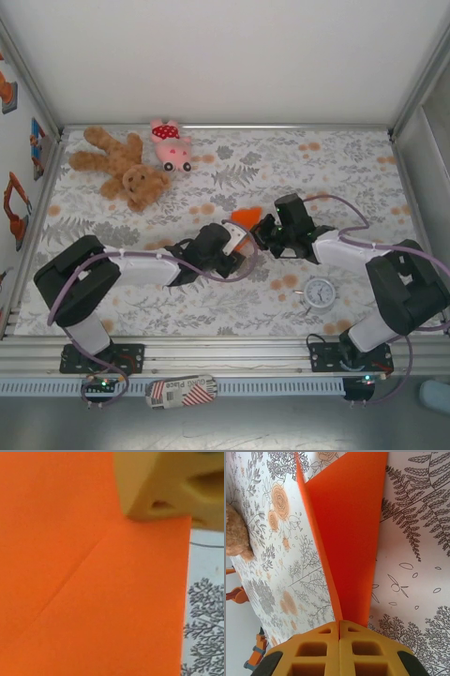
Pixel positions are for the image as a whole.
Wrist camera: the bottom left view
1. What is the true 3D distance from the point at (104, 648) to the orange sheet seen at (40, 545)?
3.8 cm.
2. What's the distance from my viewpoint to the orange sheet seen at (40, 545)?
11.5 cm.
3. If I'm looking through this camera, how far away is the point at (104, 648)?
9.7 cm.
